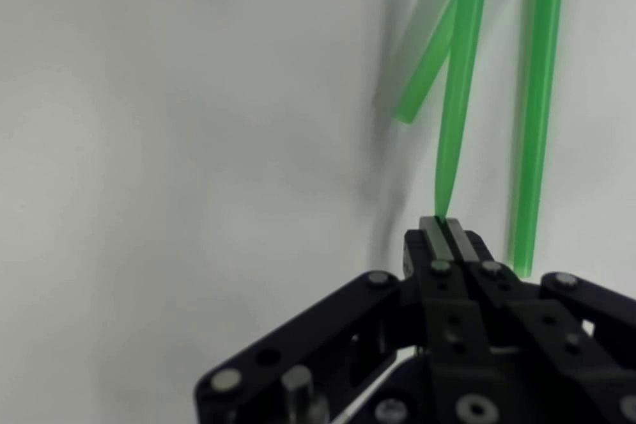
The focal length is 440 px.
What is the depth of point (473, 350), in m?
0.085
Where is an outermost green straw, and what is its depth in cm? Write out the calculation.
Pixel: (418, 86)
Edge pixels: (400, 121), (457, 10)
Size in the image = √((457 - 400)² + (121 - 10)²) = 125 px
Physical size ≈ 4.3 cm
Depth = focal length × physical size / size in the image = 440 × 4.3 / 125 = 15.1 cm
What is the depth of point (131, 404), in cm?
28.2
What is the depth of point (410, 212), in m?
0.192
